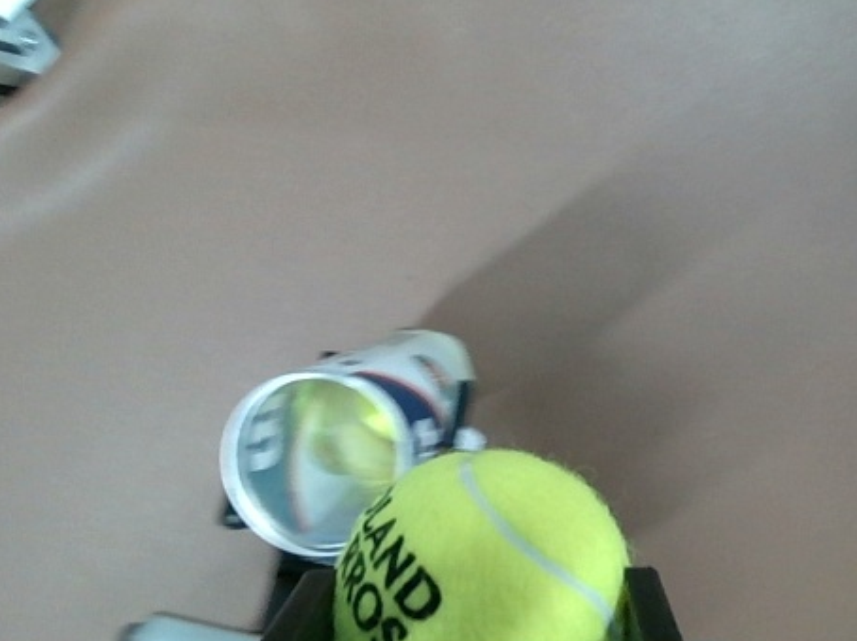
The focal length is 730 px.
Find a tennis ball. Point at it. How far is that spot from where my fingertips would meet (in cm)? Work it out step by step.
Where the fingertips would meet: pixel (481, 598), depth: about 16.4 cm
Tennis ball: pixel (480, 575), depth: about 13.4 cm
Ahead = object depth - fingertip depth = 13.4 - 16.4 = -3.0 cm
Right of the fingertips: about 0.2 cm
Down from the fingertips: about -1.5 cm
Distance = sqrt(ahead^2 + right^2 + down^2) = sqrt((-3.0)^2 + 0.2^2 + (-1.5)^2) = 3.4 cm
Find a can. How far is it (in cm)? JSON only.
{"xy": [325, 434], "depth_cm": 33.4}
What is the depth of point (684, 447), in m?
0.503
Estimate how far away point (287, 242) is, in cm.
49.9
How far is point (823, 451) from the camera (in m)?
0.494
